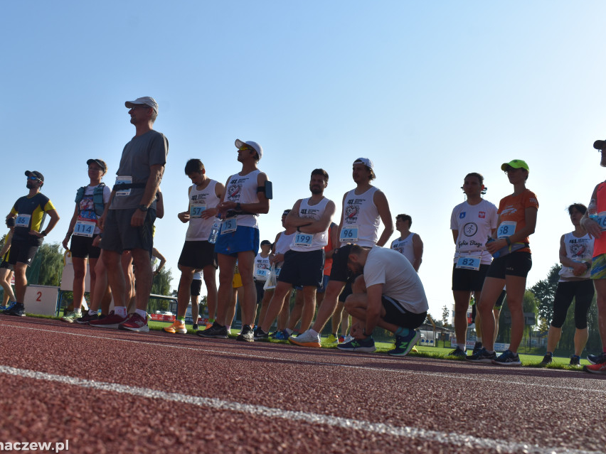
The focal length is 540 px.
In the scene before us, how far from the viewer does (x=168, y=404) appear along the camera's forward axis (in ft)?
5.30

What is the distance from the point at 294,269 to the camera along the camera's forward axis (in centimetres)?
664

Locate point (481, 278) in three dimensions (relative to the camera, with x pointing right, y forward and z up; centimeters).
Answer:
(226, 692, -66)

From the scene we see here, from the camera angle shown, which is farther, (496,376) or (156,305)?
(156,305)

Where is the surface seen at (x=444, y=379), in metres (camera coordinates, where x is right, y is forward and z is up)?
(0.83, 3.21, -0.90)

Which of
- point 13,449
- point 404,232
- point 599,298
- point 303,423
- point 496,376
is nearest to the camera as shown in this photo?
point 13,449

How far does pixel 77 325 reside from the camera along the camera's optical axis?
229 inches

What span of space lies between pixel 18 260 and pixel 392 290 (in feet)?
18.8

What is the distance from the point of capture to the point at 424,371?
3677 mm

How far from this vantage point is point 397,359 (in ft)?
17.1

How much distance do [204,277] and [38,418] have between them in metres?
5.69

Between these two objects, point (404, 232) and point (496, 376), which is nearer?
point (496, 376)

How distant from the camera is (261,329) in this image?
22.0 feet

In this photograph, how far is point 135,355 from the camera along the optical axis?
2.87 meters

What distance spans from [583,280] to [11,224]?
931 cm

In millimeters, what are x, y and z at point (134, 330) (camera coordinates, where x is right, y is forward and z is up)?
(-1711, 5428, -1052)

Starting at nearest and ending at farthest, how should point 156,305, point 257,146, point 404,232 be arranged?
point 257,146
point 404,232
point 156,305

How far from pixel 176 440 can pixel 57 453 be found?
0.26m

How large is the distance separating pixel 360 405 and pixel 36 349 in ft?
5.48

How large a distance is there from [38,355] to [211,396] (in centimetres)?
104

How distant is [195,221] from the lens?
6.83 m

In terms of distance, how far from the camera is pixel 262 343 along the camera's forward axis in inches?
231
